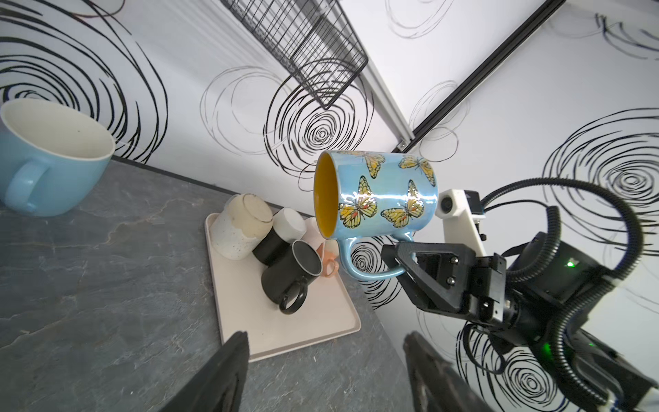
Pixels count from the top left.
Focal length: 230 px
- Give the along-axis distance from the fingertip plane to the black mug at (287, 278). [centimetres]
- 26.8 cm
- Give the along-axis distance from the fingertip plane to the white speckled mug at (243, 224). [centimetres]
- 28.8 cm
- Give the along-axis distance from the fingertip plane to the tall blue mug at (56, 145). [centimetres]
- 20.8 cm
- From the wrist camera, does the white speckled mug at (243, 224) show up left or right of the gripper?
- left
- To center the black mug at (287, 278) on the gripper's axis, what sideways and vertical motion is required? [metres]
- 0.070 m to the left, 0.209 m down
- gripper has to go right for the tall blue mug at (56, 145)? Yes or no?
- no
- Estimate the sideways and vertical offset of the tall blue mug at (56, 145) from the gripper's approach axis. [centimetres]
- 30.5 cm to the left, 3.2 cm up
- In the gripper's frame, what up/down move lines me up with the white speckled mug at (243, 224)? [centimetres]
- 11.3 cm down
